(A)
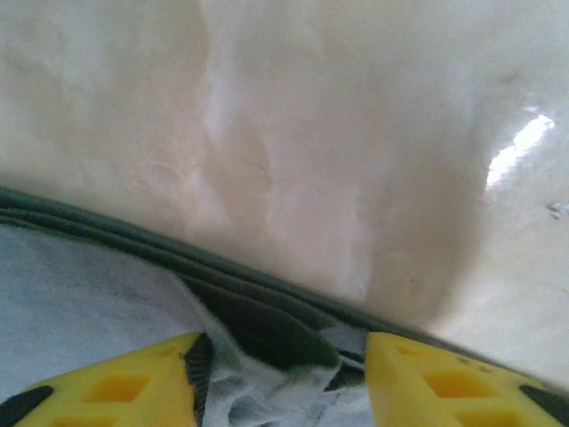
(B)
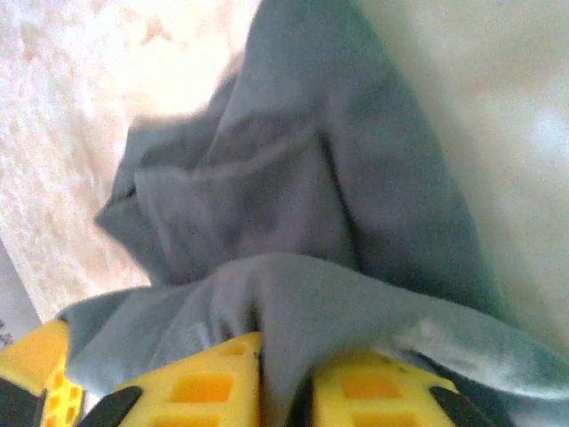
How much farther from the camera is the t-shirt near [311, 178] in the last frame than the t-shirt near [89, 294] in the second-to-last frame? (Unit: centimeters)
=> 4.2cm
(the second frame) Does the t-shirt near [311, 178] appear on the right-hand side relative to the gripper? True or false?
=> true
